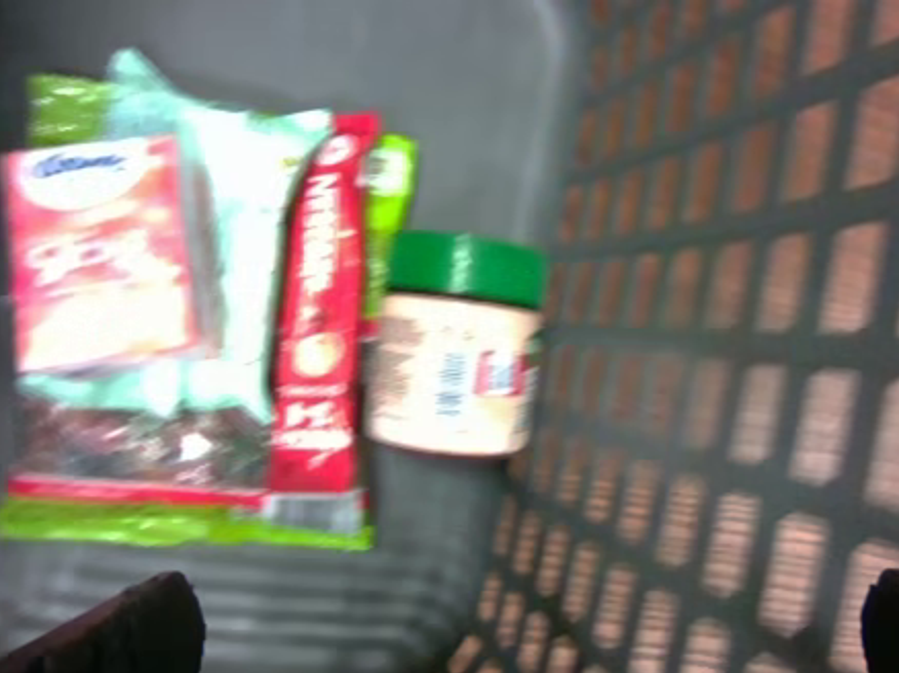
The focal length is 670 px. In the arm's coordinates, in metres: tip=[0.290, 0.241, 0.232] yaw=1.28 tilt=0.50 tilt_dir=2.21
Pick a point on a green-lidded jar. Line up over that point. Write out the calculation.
Green-lidded jar: pixel (454, 378)
Going straight down, the gripper lands at: (397, 433)
Error right in the image ≈ 0.020 m
Error up in the image ≈ 0.022 m
Image right, in the arm's axes = (cos(yaw), sin(yaw)) = (cos(1.28), sin(1.28)) = (0.287, 0.958)
Image up, in the arm's axes = (-sin(yaw), cos(yaw)) = (-0.958, 0.287)
Move = error right × image right + error up × image up = 0.020 × (0.287, 0.958) + 0.022 × (-0.958, 0.287) = (-0.015, 0.025) m
Goal = tip + move = (0.290, 0.241) + (-0.015, 0.025) = (0.275, 0.266) m
Distance to move = √((-0.015)² + 0.025²) = 0.029 m
Lined up to begin with (within 0.02 m)? 0.029 ≥ 0.02, so no
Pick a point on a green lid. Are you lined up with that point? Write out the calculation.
Green lid: pixel (462, 265)
Going straight down, the gripper lands at: (397, 433)
Error right in the image ≈ 0.024 m
Error up in the image ≈ 0.063 m
Image right, in the arm's axes = (cos(yaw), sin(yaw)) = (cos(1.28), sin(1.28)) = (0.287, 0.958)
Image up, in the arm's axes = (-sin(yaw), cos(yaw)) = (-0.958, 0.287)
Move = error right × image right + error up × image up = 0.024 × (0.287, 0.958) + 0.063 × (-0.958, 0.287) = (-0.053, 0.041) m
Goal = tip + move = (0.290, 0.241) + (-0.053, 0.041) = (0.237, 0.282) m
Distance to move = √((-0.053)² + 0.041²) = 0.067 m
Lined up (within 0.02 m)? 0.067 ≥ 0.02, so no
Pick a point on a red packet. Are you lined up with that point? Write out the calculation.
Red packet: pixel (313, 462)
Going straight down, the gripper lands at: (397, 433)
Error right in the image ≈ -0.030 m
Error up in the image ≈ -0.012 m
Image right, in the arm's axes = (cos(yaw), sin(yaw)) = (cos(1.28), sin(1.28)) = (0.287, 0.958)
Image up, in the arm's axes = (-sin(yaw), cos(yaw)) = (-0.958, 0.287)
Move = error right × image right + error up × image up = -0.030 × (0.287, 0.958) + (-0.012) × (-0.958, 0.287) = (0.003, -0.032) m
Goal = tip + move = (0.290, 0.241) + (0.003, -0.032) = (0.293, 0.209) m
Distance to move = √(0.003² + (-0.032)²) = 0.032 m
Lined up (within 0.02 m)? 0.032 ≥ 0.02, so no
